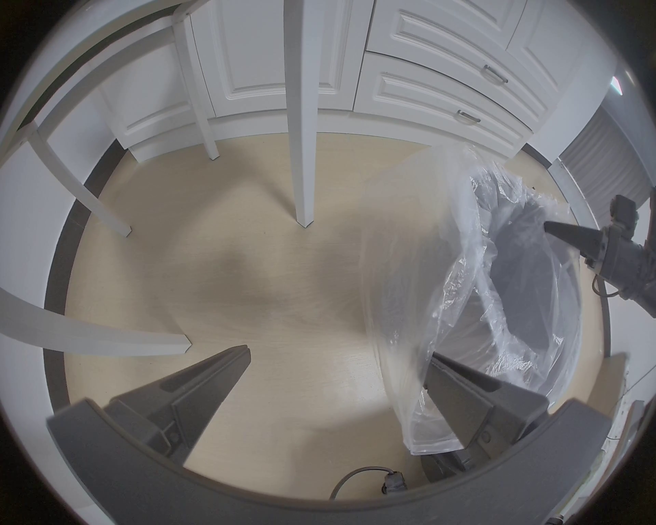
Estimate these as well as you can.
**Question:** Please tell me whether pixel 272,324 or pixel 185,153 is farther from the camera.
**Answer:** Pixel 185,153

**Question:** Give the depth of pixel 307,300 relative to the camera. Answer in inches.
**Answer:** Approx. 11.9 inches

**Question:** How far off is pixel 301,147 from pixel 272,324 (inches)?
**Answer:** Approx. 10.5 inches

**Question:** Pick the farther one: pixel 260,253 or pixel 301,147.
**Answer:** Pixel 260,253

**Question:** Length of the straight line joining pixel 292,312 and pixel 260,253 (inches)?
**Answer:** Approx. 5.0 inches

